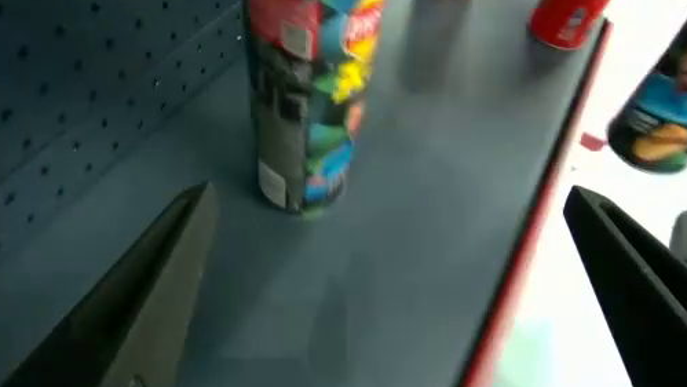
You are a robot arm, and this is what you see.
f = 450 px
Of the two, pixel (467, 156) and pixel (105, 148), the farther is pixel (467, 156).
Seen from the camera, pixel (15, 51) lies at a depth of 24.0 centimetres.
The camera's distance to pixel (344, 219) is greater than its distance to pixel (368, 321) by 4.4 centimetres.
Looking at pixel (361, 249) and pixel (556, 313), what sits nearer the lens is pixel (361, 249).
